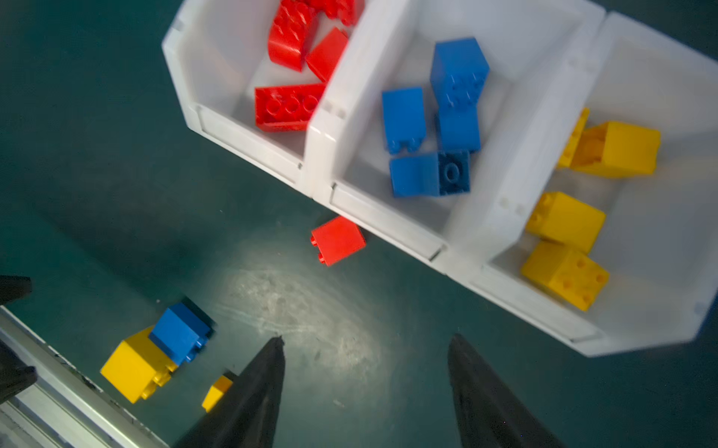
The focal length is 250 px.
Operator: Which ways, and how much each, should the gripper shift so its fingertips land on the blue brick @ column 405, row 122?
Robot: 3.8 cm to the right, then 5.6 cm up, then 14.6 cm forward
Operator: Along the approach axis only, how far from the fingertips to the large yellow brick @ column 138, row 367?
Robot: approx. 7.0 cm
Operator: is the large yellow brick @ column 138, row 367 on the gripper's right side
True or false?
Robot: false
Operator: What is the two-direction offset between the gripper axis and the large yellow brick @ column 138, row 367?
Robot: 18.0 cm to the left, then 11.4 cm down
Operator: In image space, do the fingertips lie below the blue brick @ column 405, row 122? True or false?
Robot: true
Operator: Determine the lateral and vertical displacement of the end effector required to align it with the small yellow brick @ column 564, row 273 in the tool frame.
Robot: 15.2 cm to the right, then 3.4 cm down
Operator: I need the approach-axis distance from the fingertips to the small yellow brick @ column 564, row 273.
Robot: approx. 8.2 cm
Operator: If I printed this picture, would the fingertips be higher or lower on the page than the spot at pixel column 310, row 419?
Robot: higher
